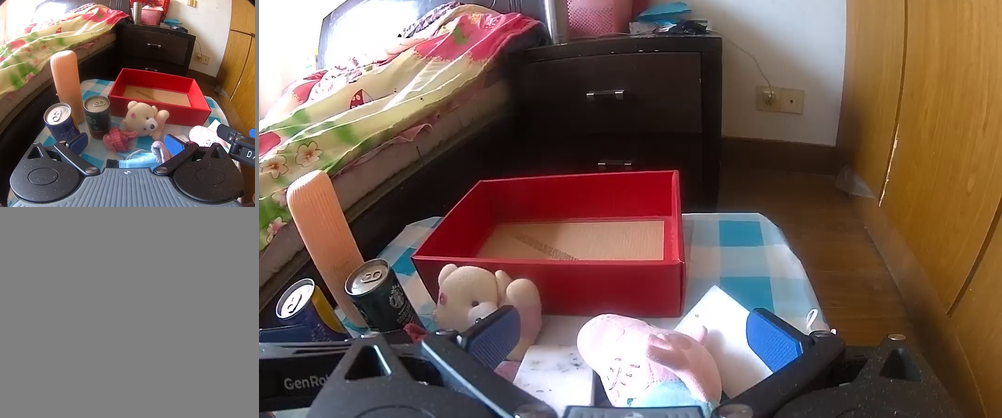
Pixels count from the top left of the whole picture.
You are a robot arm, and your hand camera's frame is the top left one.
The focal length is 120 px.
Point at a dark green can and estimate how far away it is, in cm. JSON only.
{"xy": [98, 116], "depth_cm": 21.9}
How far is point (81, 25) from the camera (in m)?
0.575
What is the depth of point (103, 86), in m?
0.447
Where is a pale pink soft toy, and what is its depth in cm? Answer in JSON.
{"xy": [205, 135], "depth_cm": 20.7}
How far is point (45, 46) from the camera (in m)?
0.310
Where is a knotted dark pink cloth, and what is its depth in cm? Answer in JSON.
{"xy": [118, 138], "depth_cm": 22.7}
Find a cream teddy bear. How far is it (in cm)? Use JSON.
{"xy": [146, 118], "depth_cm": 26.0}
